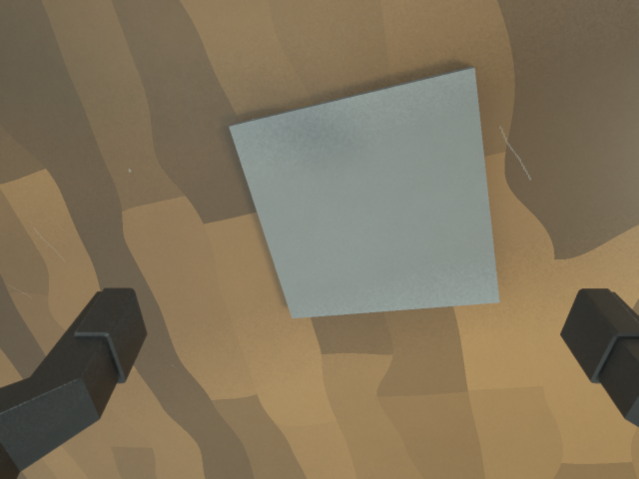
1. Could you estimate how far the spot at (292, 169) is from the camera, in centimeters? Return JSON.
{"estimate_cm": 20.0}
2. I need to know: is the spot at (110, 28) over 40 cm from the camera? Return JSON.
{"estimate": false}
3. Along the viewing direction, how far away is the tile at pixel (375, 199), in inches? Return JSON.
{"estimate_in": 7.7}
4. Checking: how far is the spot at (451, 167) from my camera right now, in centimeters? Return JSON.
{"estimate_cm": 18.3}
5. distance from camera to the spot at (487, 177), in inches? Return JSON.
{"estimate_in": 7.4}
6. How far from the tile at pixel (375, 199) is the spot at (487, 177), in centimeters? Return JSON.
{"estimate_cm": 4.9}
